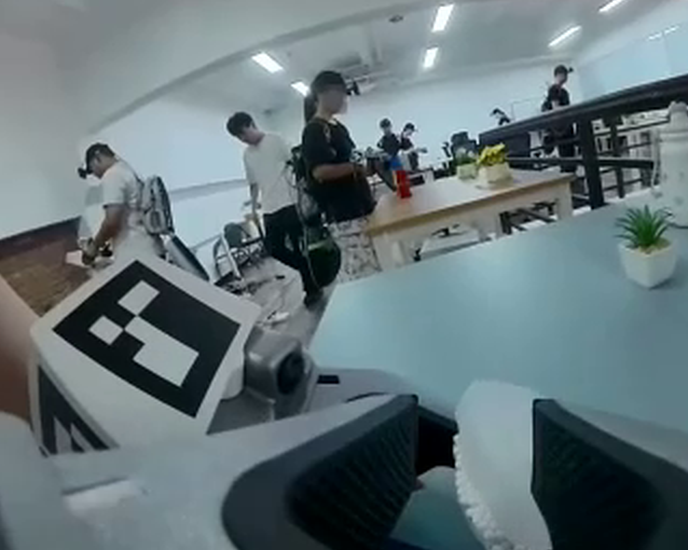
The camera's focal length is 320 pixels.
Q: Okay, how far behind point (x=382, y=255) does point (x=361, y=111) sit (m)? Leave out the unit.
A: 4.05
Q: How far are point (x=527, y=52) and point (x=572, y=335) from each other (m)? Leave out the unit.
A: 5.90
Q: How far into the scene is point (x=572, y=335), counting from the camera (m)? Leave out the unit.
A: 0.25
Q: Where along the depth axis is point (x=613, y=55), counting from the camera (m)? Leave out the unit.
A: 3.49
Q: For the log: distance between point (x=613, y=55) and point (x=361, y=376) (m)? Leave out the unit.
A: 6.65
